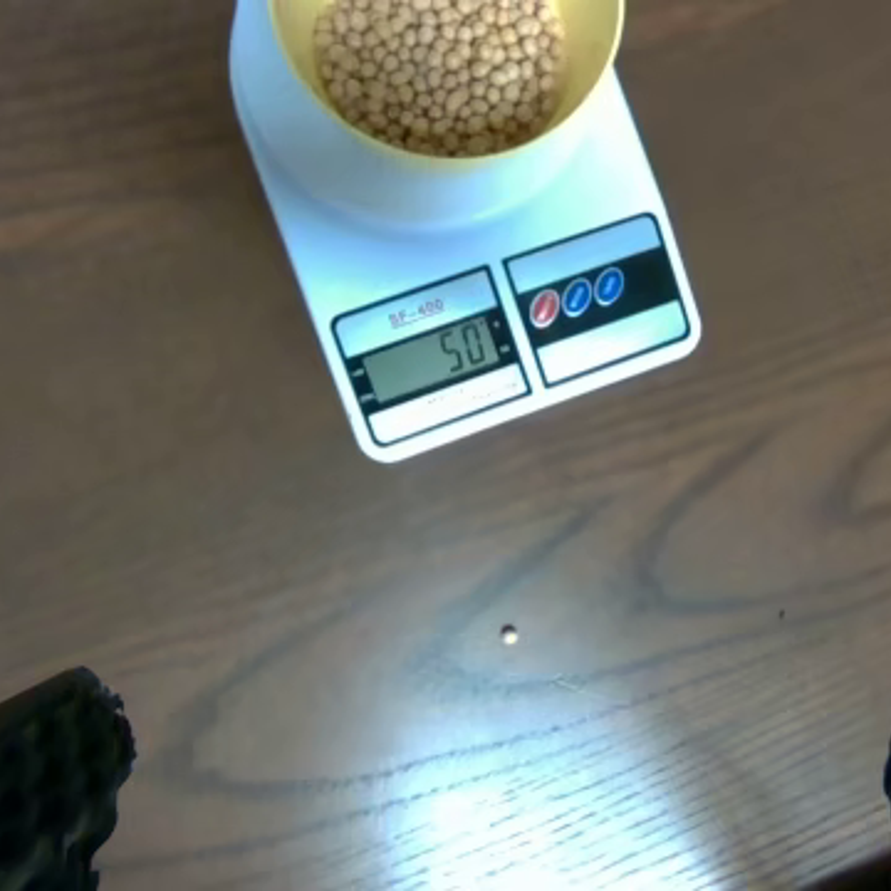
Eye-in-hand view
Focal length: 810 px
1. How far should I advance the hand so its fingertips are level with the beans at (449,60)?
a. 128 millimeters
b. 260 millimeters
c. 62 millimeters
b. 260 millimeters
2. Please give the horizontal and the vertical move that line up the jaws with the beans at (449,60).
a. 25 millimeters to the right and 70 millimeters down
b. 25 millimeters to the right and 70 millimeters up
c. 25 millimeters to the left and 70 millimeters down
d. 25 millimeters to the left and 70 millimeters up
d. 25 millimeters to the left and 70 millimeters up
